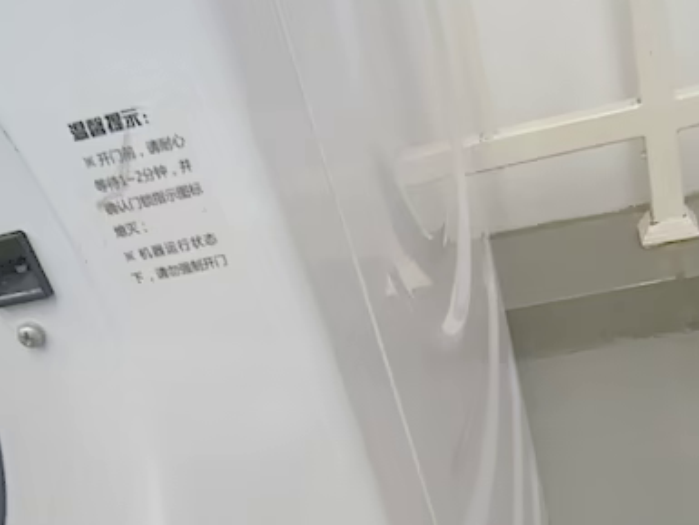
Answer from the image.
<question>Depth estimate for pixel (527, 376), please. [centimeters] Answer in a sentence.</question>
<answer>In camera coordinates, pixel (527, 376) has a depth of 86.8cm.</answer>
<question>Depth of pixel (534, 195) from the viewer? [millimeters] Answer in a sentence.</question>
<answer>The z-distance from the camera to pixel (534, 195) is 942mm.</answer>
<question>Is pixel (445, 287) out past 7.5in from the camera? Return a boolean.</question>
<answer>true</answer>
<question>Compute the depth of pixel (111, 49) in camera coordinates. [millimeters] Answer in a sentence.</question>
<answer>From the lens, pixel (111, 49) is about 209mm away.</answer>
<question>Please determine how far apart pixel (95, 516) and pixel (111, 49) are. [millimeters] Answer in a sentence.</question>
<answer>The segment joining pixel (95, 516) and pixel (111, 49) has a length of 152mm.</answer>
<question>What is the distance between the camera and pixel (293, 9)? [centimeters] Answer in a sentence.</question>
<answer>Pixel (293, 9) is at a depth of 24.6cm.</answer>
